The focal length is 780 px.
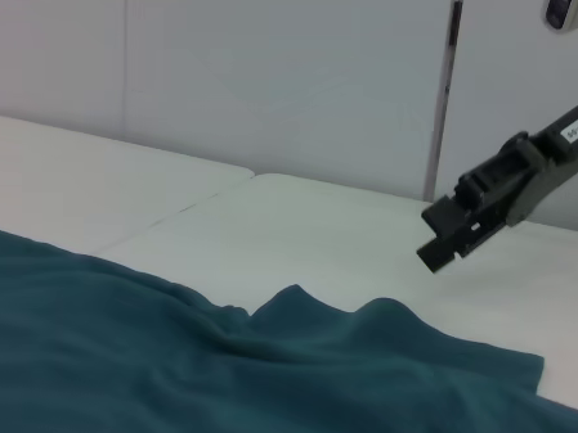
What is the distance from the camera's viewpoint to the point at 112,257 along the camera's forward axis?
0.603 metres

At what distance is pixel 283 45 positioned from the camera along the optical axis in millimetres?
844

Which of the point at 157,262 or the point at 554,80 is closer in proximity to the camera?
the point at 157,262

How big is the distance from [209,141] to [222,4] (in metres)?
0.159

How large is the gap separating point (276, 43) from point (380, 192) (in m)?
0.198

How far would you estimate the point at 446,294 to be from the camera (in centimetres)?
59.3

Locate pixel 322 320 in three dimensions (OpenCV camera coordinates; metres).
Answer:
(0.022, 0.068, 0.516)

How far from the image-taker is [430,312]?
22.06 inches

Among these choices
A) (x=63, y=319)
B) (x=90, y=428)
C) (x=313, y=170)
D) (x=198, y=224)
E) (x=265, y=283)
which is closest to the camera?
(x=90, y=428)

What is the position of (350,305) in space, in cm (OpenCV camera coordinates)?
(4.4, 6.3, 56.0)

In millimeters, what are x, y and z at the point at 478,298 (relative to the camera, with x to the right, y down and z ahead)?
(141, 61, 593)

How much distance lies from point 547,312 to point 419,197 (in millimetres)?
278

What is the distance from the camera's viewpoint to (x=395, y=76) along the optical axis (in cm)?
80.7

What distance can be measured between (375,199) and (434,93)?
0.123 meters

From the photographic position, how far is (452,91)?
2.592ft

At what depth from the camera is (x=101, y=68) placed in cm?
94.3

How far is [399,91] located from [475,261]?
22.3 centimetres

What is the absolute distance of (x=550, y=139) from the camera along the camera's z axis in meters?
0.540

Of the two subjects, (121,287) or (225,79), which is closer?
(121,287)

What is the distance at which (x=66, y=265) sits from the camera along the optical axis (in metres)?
0.567

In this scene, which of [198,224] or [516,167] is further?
[198,224]

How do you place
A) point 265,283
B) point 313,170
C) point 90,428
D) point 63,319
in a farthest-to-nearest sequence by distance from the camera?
point 313,170 → point 265,283 → point 63,319 → point 90,428

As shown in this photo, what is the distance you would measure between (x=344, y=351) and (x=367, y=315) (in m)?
0.052
